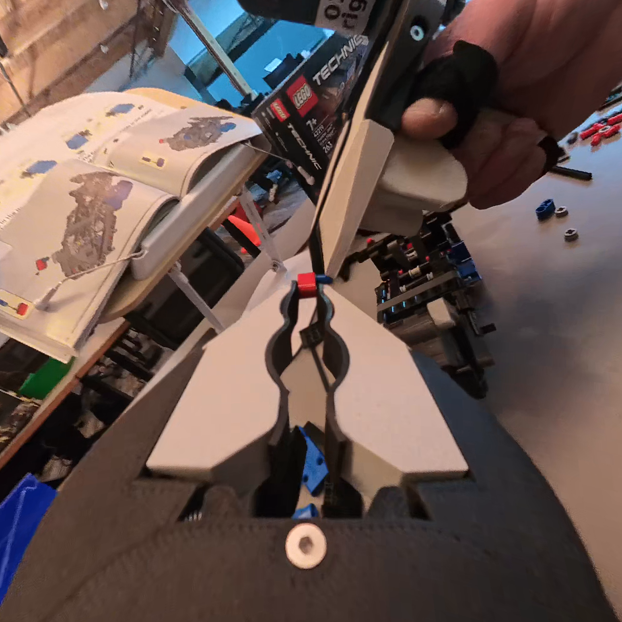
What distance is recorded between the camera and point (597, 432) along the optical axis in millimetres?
153

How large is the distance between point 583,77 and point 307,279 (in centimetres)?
17.2

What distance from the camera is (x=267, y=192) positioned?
442.0 centimetres

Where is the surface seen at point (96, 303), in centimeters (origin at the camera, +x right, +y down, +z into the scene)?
(-18.4, -0.6, 27.8)

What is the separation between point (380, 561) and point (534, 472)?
0.123 ft

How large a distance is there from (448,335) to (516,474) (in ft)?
0.344

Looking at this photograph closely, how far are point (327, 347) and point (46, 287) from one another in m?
0.301

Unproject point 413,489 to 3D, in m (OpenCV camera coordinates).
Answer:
(0.019, 0.034, 0.060)

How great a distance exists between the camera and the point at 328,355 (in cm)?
10.7

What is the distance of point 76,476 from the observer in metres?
0.061

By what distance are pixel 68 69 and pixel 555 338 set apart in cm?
729.1

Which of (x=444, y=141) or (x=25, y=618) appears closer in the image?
(x=25, y=618)

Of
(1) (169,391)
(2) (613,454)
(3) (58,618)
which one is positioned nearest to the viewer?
(3) (58,618)

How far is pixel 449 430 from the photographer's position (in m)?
0.071

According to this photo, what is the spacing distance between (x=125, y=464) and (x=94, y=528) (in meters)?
0.012

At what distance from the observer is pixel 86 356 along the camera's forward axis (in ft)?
5.222

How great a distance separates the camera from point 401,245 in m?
0.261

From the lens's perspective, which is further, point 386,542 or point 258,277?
point 258,277

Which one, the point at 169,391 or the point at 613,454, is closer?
the point at 169,391

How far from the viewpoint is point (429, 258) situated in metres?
0.236

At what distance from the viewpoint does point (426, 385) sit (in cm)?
8.2

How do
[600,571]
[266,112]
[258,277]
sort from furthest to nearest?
[258,277] > [266,112] > [600,571]

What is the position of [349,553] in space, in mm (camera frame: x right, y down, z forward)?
(6, 36, 47)
